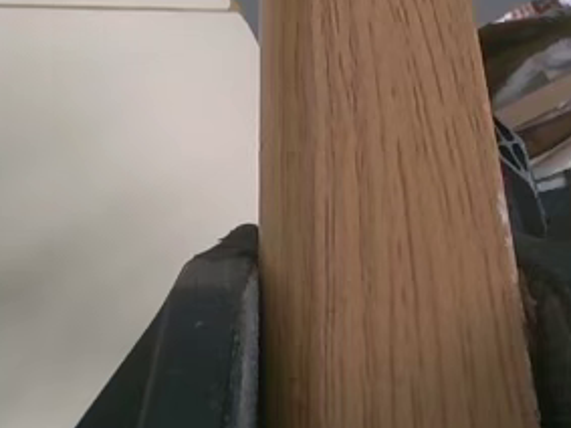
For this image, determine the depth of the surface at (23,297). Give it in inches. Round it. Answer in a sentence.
The estimated depth of the surface at (23,297) from the camera is 12 in.
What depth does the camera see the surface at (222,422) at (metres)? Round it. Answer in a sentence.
Seen from the camera, the surface at (222,422) lies at a depth of 0.06 m.
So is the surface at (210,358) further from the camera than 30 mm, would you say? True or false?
true
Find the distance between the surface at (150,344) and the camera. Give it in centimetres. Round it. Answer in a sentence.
In camera coordinates, the surface at (150,344) has a depth of 7 cm.
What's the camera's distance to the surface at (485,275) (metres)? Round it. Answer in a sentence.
Looking through the camera, the surface at (485,275) is about 0.08 m away.
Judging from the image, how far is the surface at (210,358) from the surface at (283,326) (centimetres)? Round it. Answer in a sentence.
Going straight from the surface at (210,358) to the surface at (283,326) covers 1 cm.
